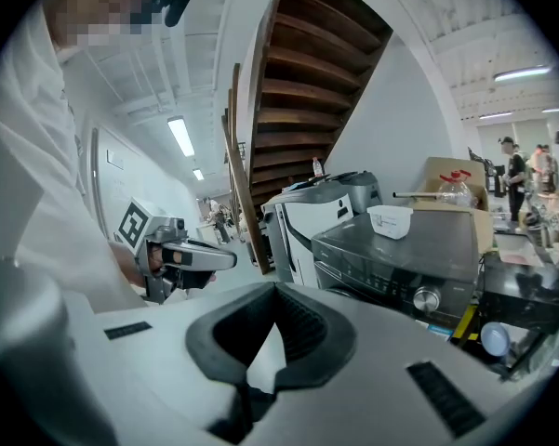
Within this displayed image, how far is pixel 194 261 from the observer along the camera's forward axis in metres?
0.173

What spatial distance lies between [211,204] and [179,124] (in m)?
2.601

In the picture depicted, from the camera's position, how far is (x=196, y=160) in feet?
10.673

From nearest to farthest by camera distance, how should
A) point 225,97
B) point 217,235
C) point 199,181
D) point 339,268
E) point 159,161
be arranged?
point 339,268, point 225,97, point 159,161, point 199,181, point 217,235

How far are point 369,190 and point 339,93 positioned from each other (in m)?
1.177

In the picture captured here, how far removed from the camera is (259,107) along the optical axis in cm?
96.8

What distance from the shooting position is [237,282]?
1.953 meters

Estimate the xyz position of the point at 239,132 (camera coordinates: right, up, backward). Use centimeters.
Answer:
(-51.9, 117.1, -157.3)

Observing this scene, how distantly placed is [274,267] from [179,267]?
2086 mm

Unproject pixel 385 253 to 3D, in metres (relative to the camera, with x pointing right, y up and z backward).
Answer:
(0.311, -0.092, -0.354)

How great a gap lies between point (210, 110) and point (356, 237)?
246.8 cm

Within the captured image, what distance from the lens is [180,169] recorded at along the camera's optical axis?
329.7 centimetres

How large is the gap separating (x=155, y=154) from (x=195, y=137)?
833mm

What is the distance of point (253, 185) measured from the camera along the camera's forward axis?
6.436 ft

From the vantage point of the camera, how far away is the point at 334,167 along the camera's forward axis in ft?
6.251

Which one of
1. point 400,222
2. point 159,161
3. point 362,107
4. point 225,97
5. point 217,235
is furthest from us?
point 217,235

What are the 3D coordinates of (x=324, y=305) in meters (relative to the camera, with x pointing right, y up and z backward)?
(0.026, -0.049, -0.075)

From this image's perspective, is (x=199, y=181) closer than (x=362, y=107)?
No

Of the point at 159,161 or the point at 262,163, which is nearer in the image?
the point at 262,163

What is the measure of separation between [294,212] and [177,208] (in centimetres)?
281.1

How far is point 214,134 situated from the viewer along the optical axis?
7.584ft

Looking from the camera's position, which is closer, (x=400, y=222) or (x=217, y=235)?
(x=400, y=222)

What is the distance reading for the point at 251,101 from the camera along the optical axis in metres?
0.956
